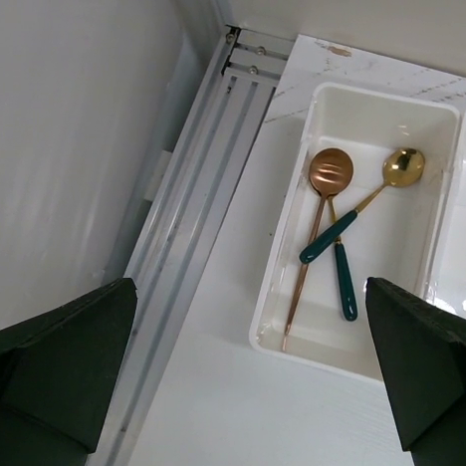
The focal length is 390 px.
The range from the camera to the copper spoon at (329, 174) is 0.432 m.
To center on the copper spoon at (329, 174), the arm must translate right.
